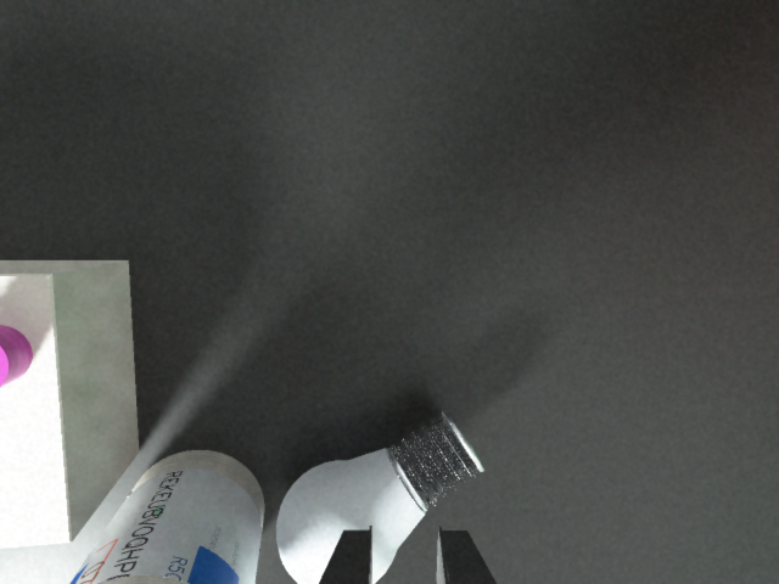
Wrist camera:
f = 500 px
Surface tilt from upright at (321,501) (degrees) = 35
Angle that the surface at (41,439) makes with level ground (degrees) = 0
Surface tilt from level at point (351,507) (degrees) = 45
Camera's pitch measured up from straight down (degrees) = 12
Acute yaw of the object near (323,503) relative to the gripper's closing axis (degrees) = 32
